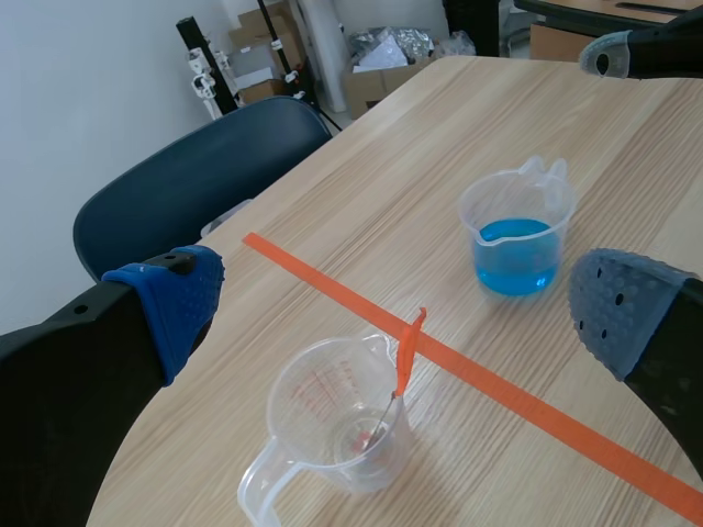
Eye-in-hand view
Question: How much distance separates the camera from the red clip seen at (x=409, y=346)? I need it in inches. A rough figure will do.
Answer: 7 inches.

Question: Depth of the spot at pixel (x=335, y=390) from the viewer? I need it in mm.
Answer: 339 millimetres.

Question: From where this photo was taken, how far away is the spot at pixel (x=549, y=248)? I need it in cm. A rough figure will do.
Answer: 35 centimetres.

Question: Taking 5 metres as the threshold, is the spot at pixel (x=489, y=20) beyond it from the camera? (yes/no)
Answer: No.

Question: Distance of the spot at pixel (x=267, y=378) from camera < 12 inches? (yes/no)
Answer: No.

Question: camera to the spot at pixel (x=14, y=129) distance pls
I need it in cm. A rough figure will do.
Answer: 106 centimetres.

